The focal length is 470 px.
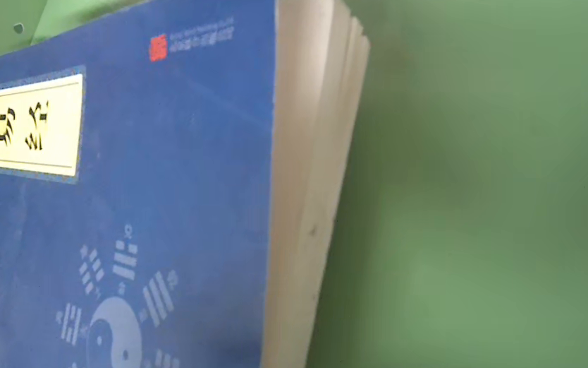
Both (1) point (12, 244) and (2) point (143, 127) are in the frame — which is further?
(1) point (12, 244)

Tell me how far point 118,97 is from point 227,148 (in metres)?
0.049

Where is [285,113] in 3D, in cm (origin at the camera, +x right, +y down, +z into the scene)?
(-0.3, -1.4, 10.3)

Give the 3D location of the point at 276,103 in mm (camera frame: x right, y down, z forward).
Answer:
(-5, -16, 103)

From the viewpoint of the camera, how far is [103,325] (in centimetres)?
11.8

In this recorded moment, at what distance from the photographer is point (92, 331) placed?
12.0cm

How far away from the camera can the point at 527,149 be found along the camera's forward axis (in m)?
0.115

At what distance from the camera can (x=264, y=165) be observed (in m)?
0.096

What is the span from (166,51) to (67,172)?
5.3 cm

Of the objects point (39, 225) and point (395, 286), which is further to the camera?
point (39, 225)

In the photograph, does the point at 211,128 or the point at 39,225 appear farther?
the point at 39,225

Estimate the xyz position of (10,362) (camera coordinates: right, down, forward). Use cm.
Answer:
(-9.5, 5.6, 14.2)

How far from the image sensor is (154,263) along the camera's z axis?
0.111 m

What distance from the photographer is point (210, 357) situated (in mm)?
97

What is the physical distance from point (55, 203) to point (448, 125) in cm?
11.7

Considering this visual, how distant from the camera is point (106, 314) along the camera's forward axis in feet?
0.386

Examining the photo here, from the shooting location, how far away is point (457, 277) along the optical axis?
0.114 meters

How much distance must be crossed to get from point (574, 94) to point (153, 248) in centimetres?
9.7

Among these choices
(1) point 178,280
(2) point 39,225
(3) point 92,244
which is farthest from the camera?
(2) point 39,225

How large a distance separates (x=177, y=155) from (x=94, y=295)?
45 millimetres

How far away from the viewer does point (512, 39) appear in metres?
0.124

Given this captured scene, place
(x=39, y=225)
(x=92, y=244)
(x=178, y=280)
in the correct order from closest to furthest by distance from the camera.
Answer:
1. (x=178, y=280)
2. (x=92, y=244)
3. (x=39, y=225)

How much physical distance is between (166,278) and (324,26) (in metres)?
0.062
